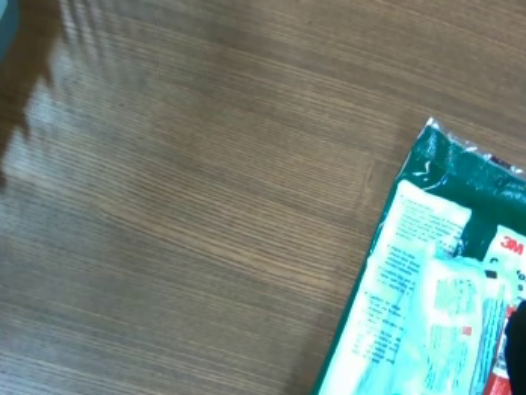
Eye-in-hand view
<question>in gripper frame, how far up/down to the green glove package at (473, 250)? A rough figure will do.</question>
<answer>12 cm down</answer>
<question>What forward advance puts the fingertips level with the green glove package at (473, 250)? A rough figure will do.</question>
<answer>19 cm</answer>
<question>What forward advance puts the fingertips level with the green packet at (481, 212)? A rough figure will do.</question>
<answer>20 cm</answer>
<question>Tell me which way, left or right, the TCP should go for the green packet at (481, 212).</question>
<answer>right</answer>
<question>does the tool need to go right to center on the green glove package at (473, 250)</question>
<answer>yes</answer>
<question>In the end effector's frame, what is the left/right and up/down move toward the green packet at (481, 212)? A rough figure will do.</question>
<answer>15 cm right, 10 cm down</answer>
